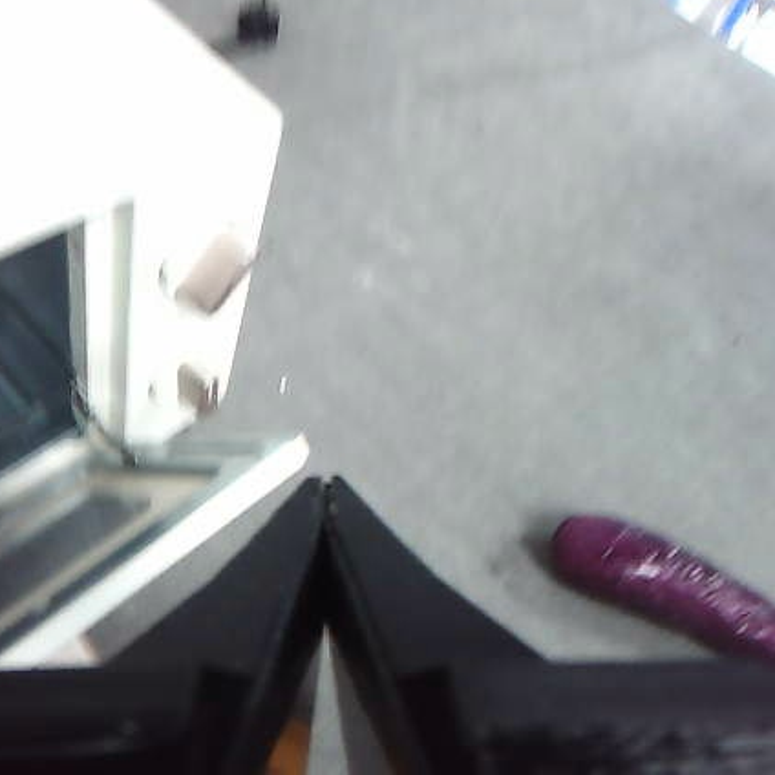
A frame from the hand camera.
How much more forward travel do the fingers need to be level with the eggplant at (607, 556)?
24.9 cm
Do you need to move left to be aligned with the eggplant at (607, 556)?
No
